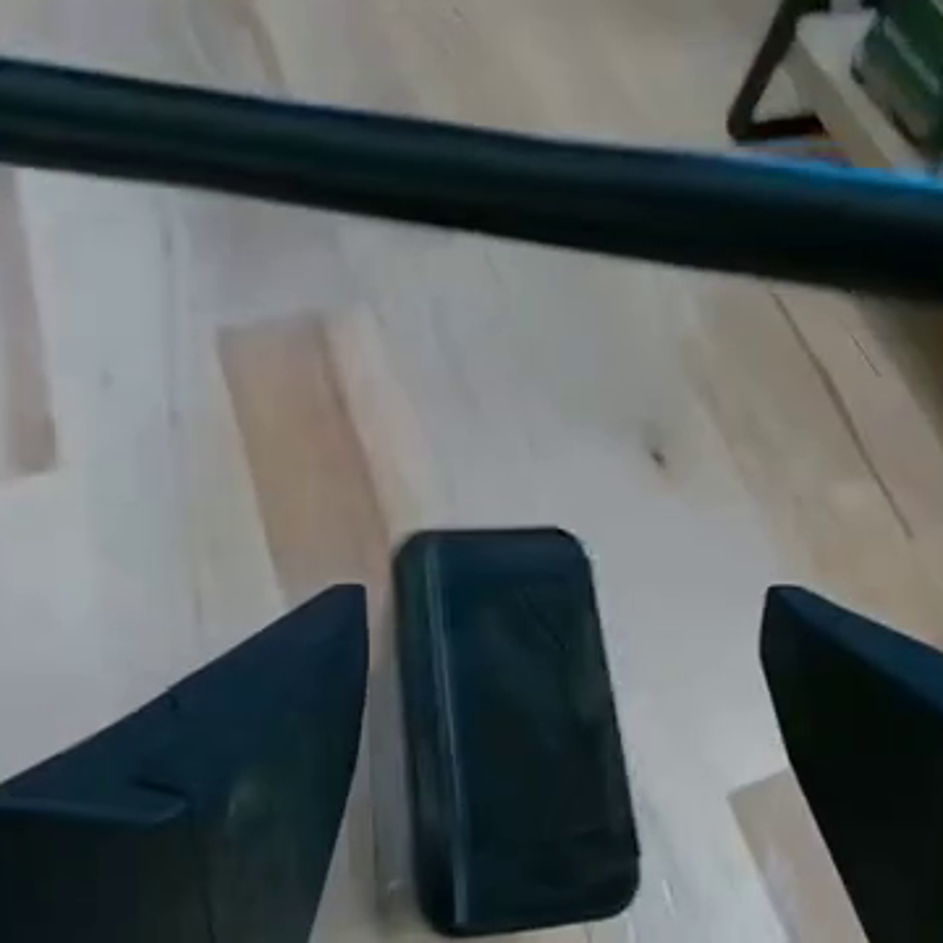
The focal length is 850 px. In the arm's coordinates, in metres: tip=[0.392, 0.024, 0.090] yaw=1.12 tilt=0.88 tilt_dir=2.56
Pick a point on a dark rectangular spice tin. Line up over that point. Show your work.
Dark rectangular spice tin: at (514, 721)
Spot straight below the gripper: (540, 661)
Offset right in the picture ≈ -0.004 m
Offset up in the picture ≈ -0.008 m
Picture right, in the arm's axes = (cos(yaw), sin(yaw)) = (cos(1.12), sin(1.12)) = (0.436, 0.900)
Picture up, in the arm's axes = (-sin(yaw), cos(yaw)) = (-0.900, 0.436)
Move = offset right · picture right + offset up · picture up = -0.004 · (0.436, 0.900) + (-0.008) · (-0.900, 0.436) = (0.005, -0.007) m
Goal = tip + move = (0.392, 0.024) + (0.005, -0.007) = (0.397, 0.017) m
Distance to move = √(0.005² + (-0.007)²) = 0.009 m
Lined up before the move (within 0.02 m)? 0.009 < 0.02, so yes
